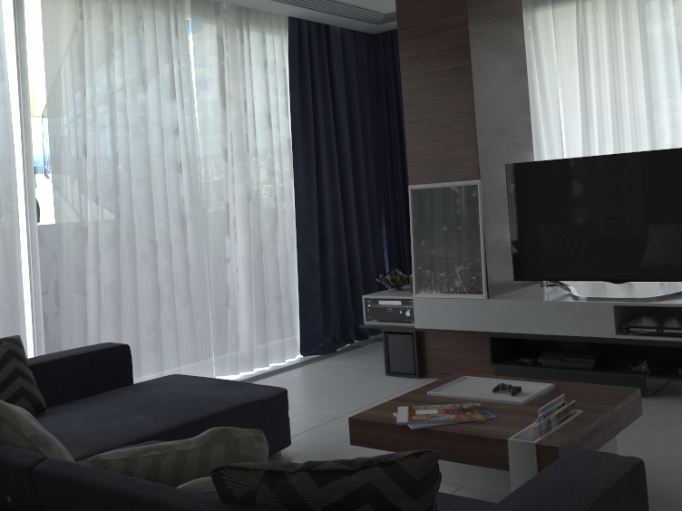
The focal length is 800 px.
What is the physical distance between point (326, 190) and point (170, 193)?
152cm

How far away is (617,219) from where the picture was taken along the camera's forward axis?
443 cm

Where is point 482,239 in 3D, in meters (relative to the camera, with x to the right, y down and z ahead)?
(0.83, -0.10, 4.74)

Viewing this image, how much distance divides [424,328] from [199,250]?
1.53 meters

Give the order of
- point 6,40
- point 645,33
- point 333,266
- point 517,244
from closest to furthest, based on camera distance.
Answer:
point 6,40, point 517,244, point 645,33, point 333,266

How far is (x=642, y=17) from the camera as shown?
548cm

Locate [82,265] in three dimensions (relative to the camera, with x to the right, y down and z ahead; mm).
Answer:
(-1452, 57, 4486)

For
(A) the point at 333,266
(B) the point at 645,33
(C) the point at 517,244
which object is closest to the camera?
(C) the point at 517,244

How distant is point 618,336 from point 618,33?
2468mm

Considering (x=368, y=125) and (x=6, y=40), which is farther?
(x=368, y=125)

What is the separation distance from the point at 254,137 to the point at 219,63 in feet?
1.96

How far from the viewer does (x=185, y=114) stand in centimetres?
515

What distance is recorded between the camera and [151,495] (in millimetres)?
1563

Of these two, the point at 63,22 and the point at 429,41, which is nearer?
the point at 63,22

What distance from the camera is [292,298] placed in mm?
6016

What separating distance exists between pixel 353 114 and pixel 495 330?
254cm

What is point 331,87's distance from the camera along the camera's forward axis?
6.35m

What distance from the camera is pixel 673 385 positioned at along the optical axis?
14.8 ft

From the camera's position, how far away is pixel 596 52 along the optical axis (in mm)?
5727

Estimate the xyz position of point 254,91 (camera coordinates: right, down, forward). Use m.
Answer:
(-0.63, -1.19, 5.70)

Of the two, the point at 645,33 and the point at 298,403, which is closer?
the point at 298,403

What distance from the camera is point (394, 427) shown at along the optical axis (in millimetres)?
2886

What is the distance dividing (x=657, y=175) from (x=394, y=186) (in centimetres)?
284
